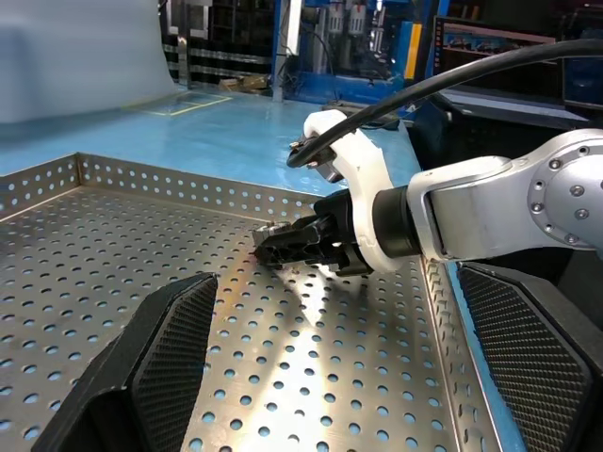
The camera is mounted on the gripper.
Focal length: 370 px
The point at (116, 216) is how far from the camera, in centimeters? 35.0 cm
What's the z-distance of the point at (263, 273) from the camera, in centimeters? 29.2 cm
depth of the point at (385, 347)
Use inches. 9.2 in
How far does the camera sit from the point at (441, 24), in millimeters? 911 mm
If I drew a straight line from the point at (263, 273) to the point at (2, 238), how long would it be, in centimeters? 21.0 cm
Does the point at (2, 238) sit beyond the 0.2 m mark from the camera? yes
